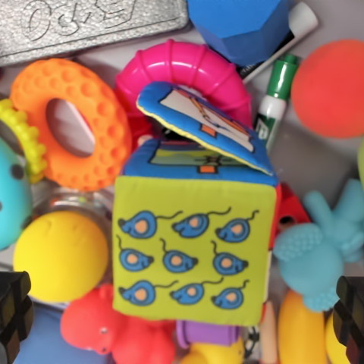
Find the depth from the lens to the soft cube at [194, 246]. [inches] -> About 7.1 inches.
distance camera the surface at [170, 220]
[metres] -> The depth is 0.178 metres.
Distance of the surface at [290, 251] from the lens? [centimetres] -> Around 25.9 centimetres.
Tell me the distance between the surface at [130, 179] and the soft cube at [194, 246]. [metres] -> approx 0.044 metres
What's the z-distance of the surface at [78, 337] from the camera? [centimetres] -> Roughly 27.4 centimetres.
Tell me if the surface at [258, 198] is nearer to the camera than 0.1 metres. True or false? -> false
